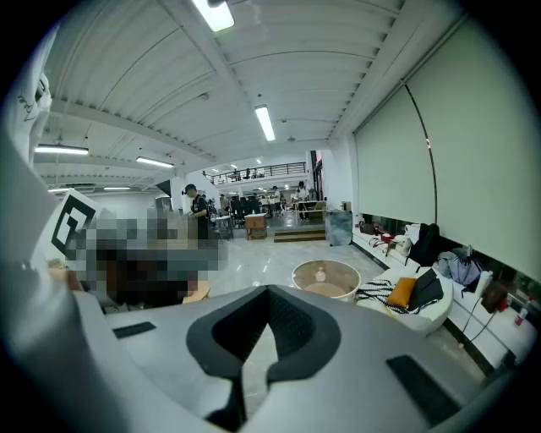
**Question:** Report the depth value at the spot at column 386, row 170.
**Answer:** Around 155 cm

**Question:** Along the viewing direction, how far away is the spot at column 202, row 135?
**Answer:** Around 240 cm

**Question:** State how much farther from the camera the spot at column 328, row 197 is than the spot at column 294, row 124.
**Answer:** Around 162 cm

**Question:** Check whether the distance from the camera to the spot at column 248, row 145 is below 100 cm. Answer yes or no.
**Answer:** No

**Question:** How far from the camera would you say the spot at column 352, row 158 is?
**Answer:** Around 240 cm

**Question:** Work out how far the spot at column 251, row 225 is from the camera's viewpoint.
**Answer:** Around 371 cm

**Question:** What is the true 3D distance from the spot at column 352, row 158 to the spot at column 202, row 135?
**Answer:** Around 342 cm

